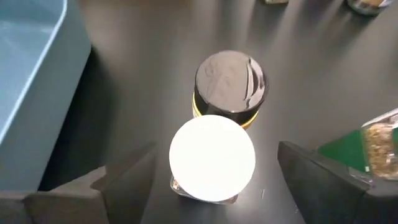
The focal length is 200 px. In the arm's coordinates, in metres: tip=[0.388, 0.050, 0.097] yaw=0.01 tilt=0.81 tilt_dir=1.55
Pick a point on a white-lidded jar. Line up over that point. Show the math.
White-lidded jar: at (211, 157)
Where the gripper would land: (219, 148)
Offset right in the picture ≈ -0.005 m
Offset up in the picture ≈ -0.006 m
Picture right, in the arm's axes = (cos(yaw), sin(yaw)) = (cos(0.01), sin(0.01)) = (1.000, 0.010)
Picture up, in the arm's axes = (-sin(yaw), cos(yaw)) = (-0.010, 1.000)
Move = offset right × picture right + offset up × picture up = -0.005 × (1.000, 0.010) + (-0.006) × (-0.010, 1.000) = (-0.005, -0.006) m
Goal = tip + move = (0.388, 0.050) + (-0.005, -0.006) = (0.383, 0.044) m
Distance to move = √((-0.005)² + (-0.006)²) = 0.008 m
Lined up to begin with (within 0.02 m)? 0.008 < 0.02, so yes
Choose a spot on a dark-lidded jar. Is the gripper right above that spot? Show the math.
Dark-lidded jar: at (230, 84)
Where the gripper would land: (219, 148)
Offset right in the picture ≈ 0.006 m
Offset up in the picture ≈ 0.035 m
Picture right, in the arm's axes = (cos(yaw), sin(yaw)) = (cos(0.01), sin(0.01)) = (1.000, 0.010)
Picture up, in the arm's axes = (-sin(yaw), cos(yaw)) = (-0.010, 1.000)
Move = offset right × picture right + offset up × picture up = 0.006 × (1.000, 0.010) + 0.035 × (-0.010, 1.000) = (0.006, 0.035) m
Goal = tip + move = (0.388, 0.050) + (0.006, 0.035) = (0.394, 0.085) m
Distance to move = √(0.006² + 0.035²) = 0.036 m
Lined up (within 0.02 m)? 0.036 ≥ 0.02, so no
